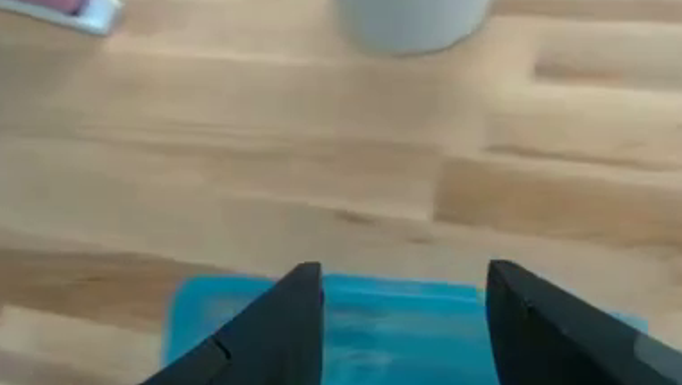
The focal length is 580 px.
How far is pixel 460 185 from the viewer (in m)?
0.32

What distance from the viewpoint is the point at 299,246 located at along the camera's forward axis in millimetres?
327

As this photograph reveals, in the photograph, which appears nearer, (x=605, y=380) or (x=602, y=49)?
(x=605, y=380)

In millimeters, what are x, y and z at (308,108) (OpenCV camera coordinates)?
(-19, -51, 355)

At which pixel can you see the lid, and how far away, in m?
(366,373), 0.295 m

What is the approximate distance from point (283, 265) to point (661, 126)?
0.22m

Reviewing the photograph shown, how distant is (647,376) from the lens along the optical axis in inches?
2.46

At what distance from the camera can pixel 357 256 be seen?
1.040 ft

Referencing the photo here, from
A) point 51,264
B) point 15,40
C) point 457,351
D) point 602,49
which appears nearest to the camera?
point 457,351

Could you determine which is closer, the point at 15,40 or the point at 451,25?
the point at 451,25

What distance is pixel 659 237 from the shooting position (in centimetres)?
28.5

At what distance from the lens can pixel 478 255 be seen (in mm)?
302

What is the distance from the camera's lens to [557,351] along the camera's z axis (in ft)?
0.25

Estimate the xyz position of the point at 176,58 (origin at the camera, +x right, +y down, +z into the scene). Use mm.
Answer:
(-110, -90, 391)

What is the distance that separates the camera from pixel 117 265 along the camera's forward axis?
0.35m

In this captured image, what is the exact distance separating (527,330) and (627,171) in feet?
0.82

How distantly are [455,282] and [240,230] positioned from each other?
0.412ft

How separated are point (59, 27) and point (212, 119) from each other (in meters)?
0.15
